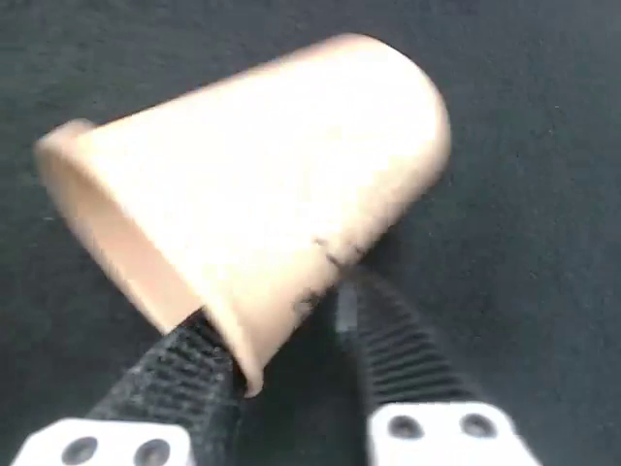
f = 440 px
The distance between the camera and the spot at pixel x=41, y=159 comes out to 15 centimetres.
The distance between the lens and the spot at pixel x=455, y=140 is 20 centimetres.
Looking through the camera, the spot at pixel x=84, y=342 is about 14 centimetres away.
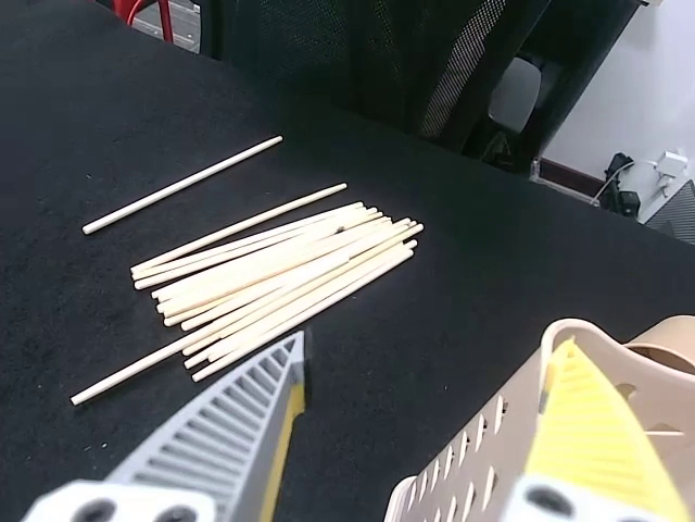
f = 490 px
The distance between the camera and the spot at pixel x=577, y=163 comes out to 165 centimetres.
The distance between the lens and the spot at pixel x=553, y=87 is 105 centimetres.
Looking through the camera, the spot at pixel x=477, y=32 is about 58 centimetres away.
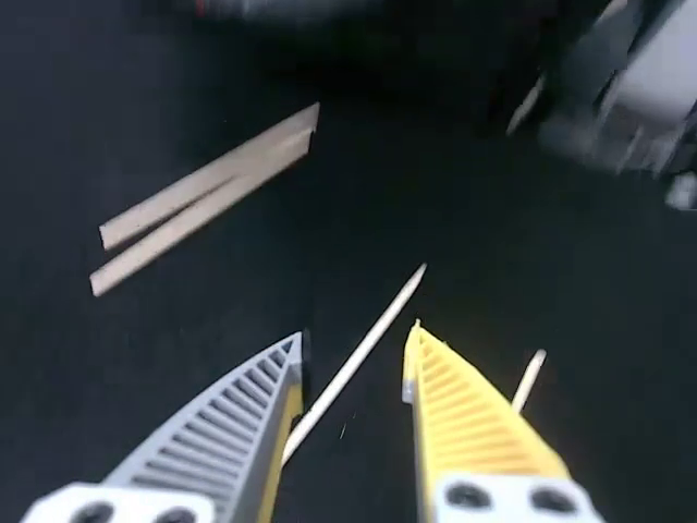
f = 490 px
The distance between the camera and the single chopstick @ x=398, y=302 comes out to 31 centimetres.
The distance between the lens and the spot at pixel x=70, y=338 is 26 centimetres.
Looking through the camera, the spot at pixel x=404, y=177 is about 36 centimetres away.
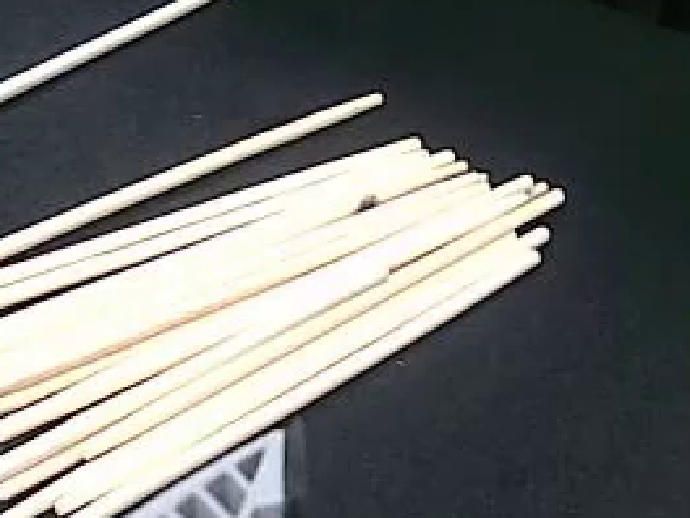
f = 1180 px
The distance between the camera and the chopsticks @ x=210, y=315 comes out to 38 centimetres.
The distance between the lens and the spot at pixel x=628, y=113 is 50 centimetres.
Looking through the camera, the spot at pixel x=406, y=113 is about 47 centimetres away.
